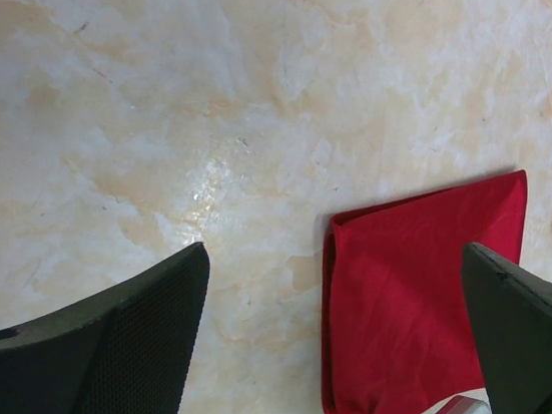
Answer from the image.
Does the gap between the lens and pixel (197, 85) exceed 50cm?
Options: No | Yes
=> No
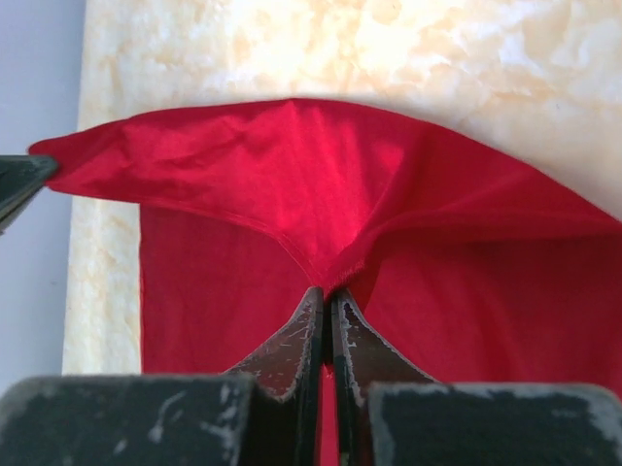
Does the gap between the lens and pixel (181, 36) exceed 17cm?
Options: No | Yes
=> Yes
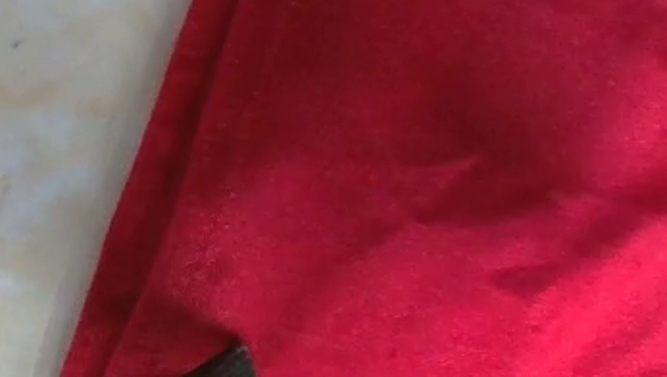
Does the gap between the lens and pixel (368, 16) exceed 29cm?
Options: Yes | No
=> No
